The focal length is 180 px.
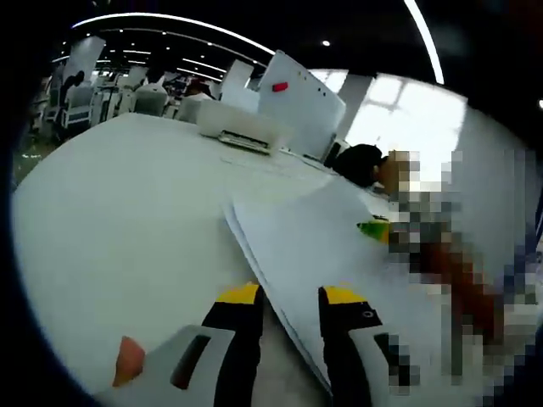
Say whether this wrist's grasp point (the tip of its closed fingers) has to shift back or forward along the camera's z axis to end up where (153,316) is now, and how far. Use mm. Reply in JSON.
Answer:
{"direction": "back", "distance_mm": 42}

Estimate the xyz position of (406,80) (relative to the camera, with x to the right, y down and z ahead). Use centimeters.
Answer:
(211.1, -218.9, 198.8)

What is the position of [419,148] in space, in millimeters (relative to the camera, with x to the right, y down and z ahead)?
(1971, -840, 1996)

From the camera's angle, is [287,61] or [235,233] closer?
[235,233]

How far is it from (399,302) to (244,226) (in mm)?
257

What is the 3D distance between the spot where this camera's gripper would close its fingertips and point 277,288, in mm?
50

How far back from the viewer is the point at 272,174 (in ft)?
1.711

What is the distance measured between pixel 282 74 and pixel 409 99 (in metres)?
2.479

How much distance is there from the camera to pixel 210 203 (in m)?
0.246

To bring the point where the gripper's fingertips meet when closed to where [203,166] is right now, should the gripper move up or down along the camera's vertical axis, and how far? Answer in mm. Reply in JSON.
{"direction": "up", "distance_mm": 135}

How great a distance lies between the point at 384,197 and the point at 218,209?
1590mm

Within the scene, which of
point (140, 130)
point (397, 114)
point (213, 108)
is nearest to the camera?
point (140, 130)

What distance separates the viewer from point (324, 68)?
3.277 metres

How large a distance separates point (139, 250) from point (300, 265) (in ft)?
0.586

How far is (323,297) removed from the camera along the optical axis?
95 millimetres

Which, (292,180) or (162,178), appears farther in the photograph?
(292,180)

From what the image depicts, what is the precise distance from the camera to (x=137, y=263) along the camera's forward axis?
109 millimetres

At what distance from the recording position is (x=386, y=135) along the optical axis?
2.406 m

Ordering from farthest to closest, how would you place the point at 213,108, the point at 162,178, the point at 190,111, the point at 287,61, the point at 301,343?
the point at 190,111 → the point at 287,61 → the point at 213,108 → the point at 162,178 → the point at 301,343

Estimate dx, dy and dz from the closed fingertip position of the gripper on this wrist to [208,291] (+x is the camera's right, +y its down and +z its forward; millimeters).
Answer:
(-62, 21, 4)

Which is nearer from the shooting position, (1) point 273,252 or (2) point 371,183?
(1) point 273,252

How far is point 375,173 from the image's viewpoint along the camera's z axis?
138.5cm

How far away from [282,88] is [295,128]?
34.0 cm

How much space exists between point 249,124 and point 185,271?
70.6 cm

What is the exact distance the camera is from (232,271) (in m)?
0.161

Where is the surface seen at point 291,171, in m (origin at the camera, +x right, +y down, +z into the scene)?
(0.023, -0.128, 0.665)

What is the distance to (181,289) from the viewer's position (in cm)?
11.6
